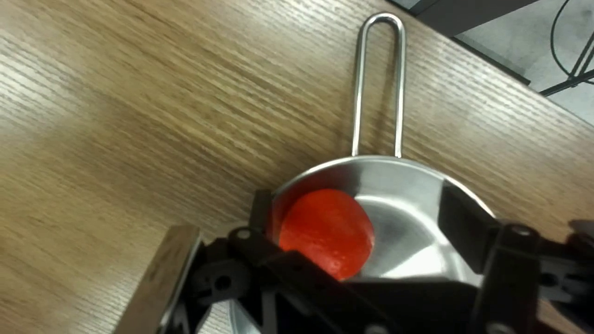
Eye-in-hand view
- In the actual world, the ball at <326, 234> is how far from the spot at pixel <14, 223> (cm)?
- roughly 16.9 cm
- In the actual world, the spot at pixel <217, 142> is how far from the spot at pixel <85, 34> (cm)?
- roughly 8.1 cm
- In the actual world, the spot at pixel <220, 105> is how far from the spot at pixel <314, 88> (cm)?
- roughly 4.9 cm
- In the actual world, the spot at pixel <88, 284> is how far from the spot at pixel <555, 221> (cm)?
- roughly 25.8 cm
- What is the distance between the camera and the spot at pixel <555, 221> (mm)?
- roughly 183 mm
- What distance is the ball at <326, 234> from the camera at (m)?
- roughly 0.160 m
